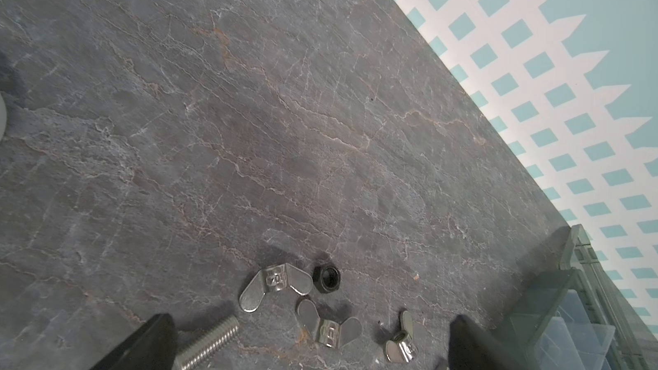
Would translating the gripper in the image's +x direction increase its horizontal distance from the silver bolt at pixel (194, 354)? Yes
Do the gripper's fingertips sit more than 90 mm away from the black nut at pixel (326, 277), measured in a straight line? Yes
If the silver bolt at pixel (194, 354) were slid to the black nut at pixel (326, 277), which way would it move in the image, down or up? Up
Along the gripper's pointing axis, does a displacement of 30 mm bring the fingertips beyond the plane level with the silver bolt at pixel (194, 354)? No
